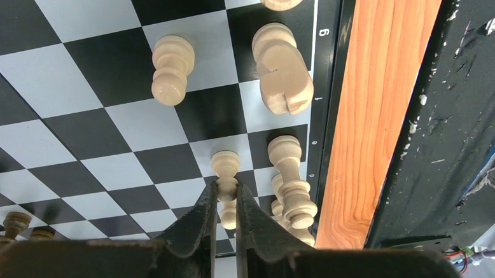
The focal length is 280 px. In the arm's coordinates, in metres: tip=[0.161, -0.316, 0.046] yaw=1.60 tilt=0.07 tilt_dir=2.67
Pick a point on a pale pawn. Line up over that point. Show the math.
Pale pawn: at (225, 164)
Going straight down, the gripper lands at: (226, 162)
Error right in the image ≈ -0.001 m
Error up in the image ≈ 0.009 m
Image right, in the arm's axes = (cos(yaw), sin(yaw)) = (cos(1.60), sin(1.60)) = (-0.029, 1.000)
Image up, in the arm's axes = (-sin(yaw), cos(yaw)) = (-1.000, -0.029)
Move = error right · image right + error up · image up = -0.001 · (-0.029, 1.000) + 0.009 · (-1.000, -0.029) = (-0.009, -0.001) m
New position = tip + move = (0.161, -0.316) + (-0.009, -0.001) = (0.152, -0.317) m
Length of the move = √((-0.009)² + (-0.001)²) = 0.009 m
Lined up already (within 0.02 m)? 0.009 < 0.02, so yes
